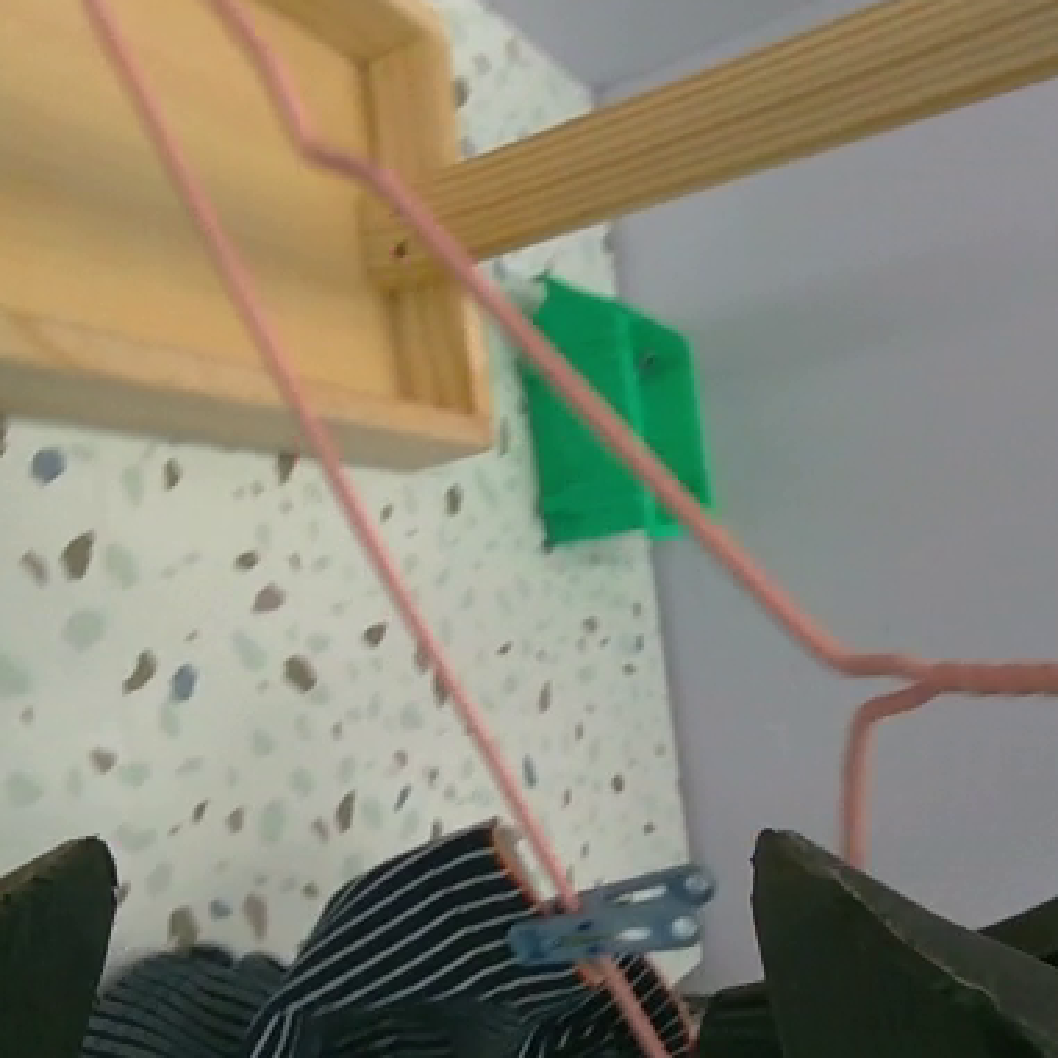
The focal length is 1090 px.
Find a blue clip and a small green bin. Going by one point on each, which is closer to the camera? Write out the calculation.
Blue clip: at (640, 914), depth ~ 28.1 cm
Small green bin: at (592, 337), depth ~ 68.0 cm
Comparison: 28.1 < 68.0
Closer to the camera: blue clip
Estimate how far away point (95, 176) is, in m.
0.424
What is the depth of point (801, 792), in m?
0.830
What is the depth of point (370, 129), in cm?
58.4
